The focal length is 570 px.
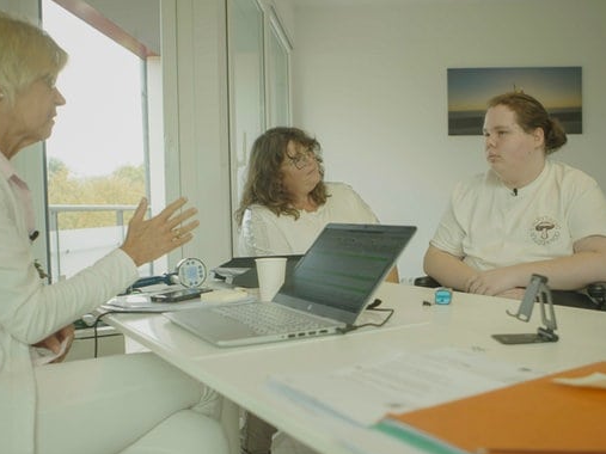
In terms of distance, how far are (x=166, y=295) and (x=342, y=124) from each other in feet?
14.1

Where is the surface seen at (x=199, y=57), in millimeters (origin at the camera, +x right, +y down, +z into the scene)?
(-554, -905, 3107)

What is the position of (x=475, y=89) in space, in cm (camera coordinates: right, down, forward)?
(164, -131, 537)

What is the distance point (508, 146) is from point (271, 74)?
322 centimetres

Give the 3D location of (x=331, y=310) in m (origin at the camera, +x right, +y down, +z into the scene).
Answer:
(0.06, 0.16, 1.09)

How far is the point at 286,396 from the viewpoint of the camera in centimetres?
66

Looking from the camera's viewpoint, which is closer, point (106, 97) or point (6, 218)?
point (6, 218)

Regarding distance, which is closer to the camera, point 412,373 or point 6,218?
point 412,373

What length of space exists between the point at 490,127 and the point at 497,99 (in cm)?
11

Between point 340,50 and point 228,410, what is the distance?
4.58 meters

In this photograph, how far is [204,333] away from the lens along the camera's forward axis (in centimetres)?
99

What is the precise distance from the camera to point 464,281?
69.5 inches

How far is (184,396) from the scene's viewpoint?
45.6 inches

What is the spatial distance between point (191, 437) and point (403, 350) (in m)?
0.49

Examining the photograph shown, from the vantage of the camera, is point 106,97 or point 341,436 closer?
point 341,436

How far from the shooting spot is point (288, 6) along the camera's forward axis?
205 inches

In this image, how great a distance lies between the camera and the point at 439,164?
5.44m

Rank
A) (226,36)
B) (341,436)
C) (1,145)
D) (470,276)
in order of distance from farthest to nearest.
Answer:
(226,36) > (470,276) > (1,145) > (341,436)

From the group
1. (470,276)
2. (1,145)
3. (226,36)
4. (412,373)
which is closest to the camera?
(412,373)

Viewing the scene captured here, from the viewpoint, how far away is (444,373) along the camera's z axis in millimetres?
670

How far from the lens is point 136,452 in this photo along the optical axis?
1083mm

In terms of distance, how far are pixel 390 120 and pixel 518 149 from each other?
3713mm

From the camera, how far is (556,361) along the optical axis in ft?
2.47
